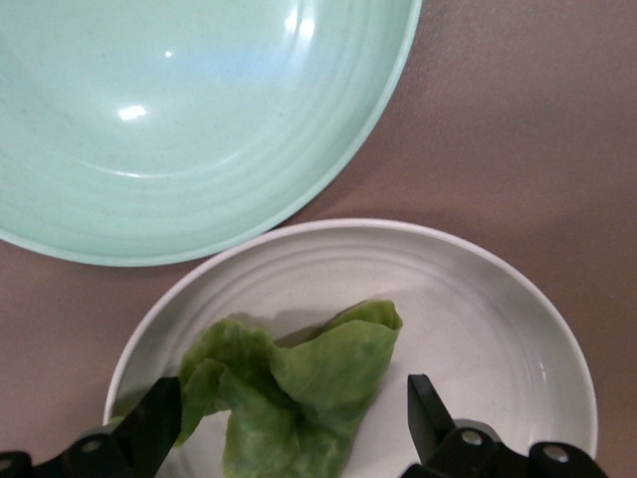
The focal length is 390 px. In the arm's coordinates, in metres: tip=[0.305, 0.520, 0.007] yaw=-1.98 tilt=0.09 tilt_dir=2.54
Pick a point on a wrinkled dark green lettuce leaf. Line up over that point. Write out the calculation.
Wrinkled dark green lettuce leaf: pixel (300, 400)
Where the gripper would land: (295, 380)
Gap right in the image ≈ 0.003 m
Gap up in the image ≈ 0.003 m
Image right, in the arm's axes = (cos(yaw), sin(yaw)) = (cos(-1.98), sin(-1.98)) = (-0.398, -0.917)
Image up, in the arm's axes = (-sin(yaw), cos(yaw)) = (0.917, -0.398)
Move = gap right × image right + gap up × image up = 0.003 × (-0.398, -0.917) + 0.003 × (0.917, -0.398) = (0.002, -0.004) m
Goal = tip + move = (0.305, 0.520) + (0.002, -0.004) = (0.307, 0.516) m
Length of the move = √(0.002² + (-0.004)²) = 0.004 m
Already lined up (within 0.02 m)? 0.004 < 0.02, so yes
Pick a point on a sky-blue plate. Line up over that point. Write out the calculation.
Sky-blue plate: pixel (169, 128)
Where the gripper would land: (295, 380)
Gap right in the image ≈ -0.045 m
Gap up in the image ≈ 0.105 m
Image right, in the arm's axes = (cos(yaw), sin(yaw)) = (cos(-1.98), sin(-1.98)) = (-0.398, -0.917)
Image up, in the arm's axes = (-sin(yaw), cos(yaw)) = (0.917, -0.398)
Move = gap right × image right + gap up × image up = -0.045 × (-0.398, -0.917) + 0.105 × (0.917, -0.398) = (0.114, -0.001) m
Goal = tip + move = (0.305, 0.520) + (0.114, -0.001) = (0.419, 0.519) m
Length of the move = √(0.114² + (-0.001)²) = 0.114 m
Already lined up (within 0.02 m)? 0.114 ≥ 0.02, so no
